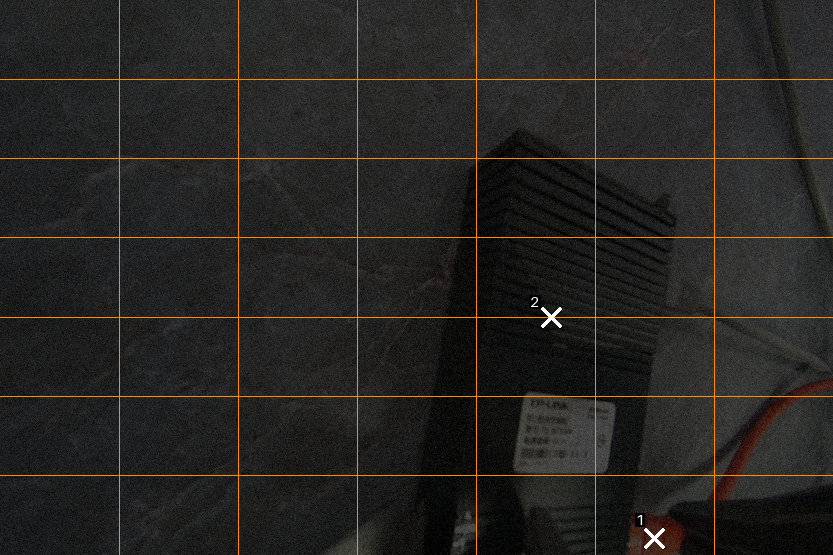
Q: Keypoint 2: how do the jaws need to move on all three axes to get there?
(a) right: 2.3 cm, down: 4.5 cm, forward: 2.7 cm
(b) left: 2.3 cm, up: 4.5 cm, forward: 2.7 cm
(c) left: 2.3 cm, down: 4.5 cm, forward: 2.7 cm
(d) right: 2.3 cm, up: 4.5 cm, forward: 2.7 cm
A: d
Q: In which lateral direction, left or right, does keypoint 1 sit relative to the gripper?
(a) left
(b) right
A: b
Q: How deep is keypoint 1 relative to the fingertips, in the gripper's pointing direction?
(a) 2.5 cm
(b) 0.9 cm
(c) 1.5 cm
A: a
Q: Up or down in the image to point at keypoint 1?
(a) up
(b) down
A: b
